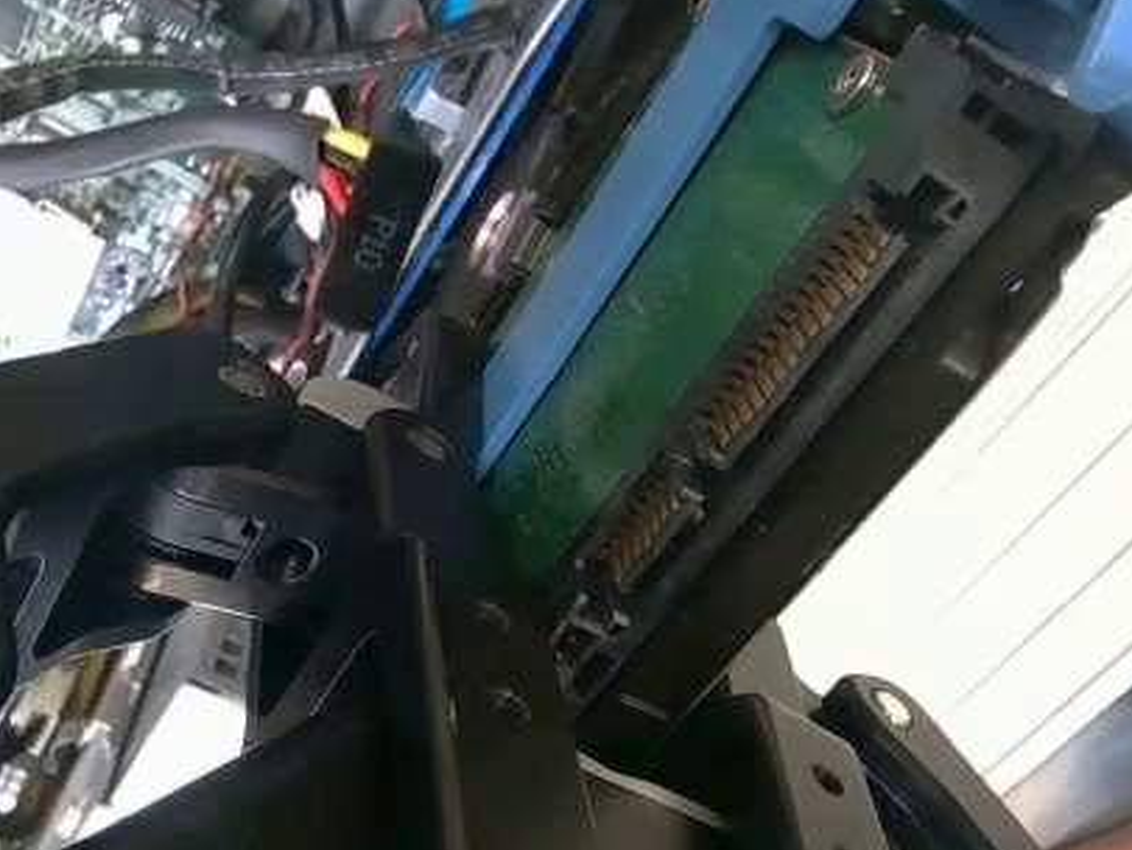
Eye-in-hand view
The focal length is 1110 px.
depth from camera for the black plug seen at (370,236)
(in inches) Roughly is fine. 5 inches
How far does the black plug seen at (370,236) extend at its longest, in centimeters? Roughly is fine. 2 centimeters
